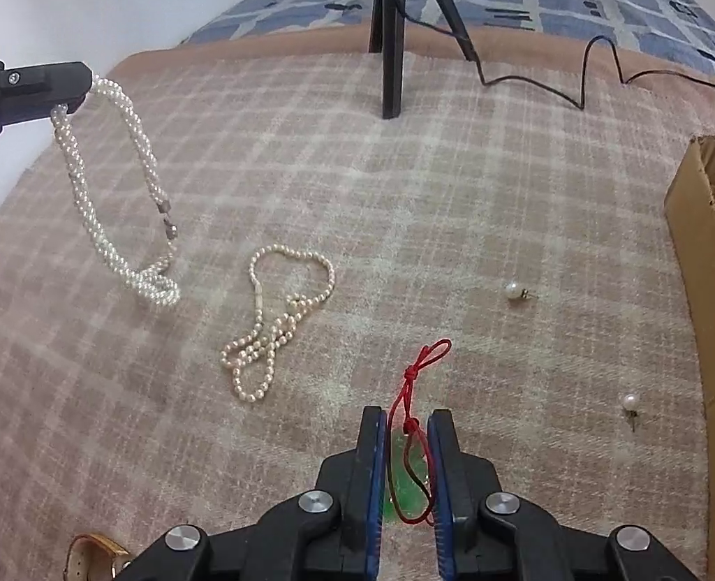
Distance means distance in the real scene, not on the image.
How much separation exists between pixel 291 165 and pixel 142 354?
0.583 ft

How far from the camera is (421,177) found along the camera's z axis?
0.957 ft

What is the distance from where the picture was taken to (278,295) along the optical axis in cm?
25.3

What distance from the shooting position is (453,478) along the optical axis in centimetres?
7.9

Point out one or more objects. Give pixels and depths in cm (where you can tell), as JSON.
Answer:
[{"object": "ring-light tripod", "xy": [392, 9]}, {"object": "green pendant", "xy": [407, 478]}, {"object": "gold watch", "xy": [93, 565], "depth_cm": 17.5}, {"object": "cream pearl necklace", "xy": [276, 321]}, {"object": "red cord", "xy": [411, 372]}]

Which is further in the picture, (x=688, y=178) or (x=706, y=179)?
(x=688, y=178)

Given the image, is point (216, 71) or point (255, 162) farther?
point (216, 71)

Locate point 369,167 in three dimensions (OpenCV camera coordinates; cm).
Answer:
(0.8, -9.0, 30.7)

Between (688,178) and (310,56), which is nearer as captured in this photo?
(688,178)

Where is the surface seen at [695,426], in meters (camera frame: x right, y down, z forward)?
(0.171, 0.069, 0.161)

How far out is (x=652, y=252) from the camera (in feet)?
0.74

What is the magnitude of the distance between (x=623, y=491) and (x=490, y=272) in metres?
0.14

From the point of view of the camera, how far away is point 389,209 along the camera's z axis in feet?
0.92

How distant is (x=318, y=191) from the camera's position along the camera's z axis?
0.985 feet

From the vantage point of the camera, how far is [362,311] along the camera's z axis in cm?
23.7

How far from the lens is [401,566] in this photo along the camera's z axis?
160 mm

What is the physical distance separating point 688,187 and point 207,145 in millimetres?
383

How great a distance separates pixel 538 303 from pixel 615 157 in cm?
16.2
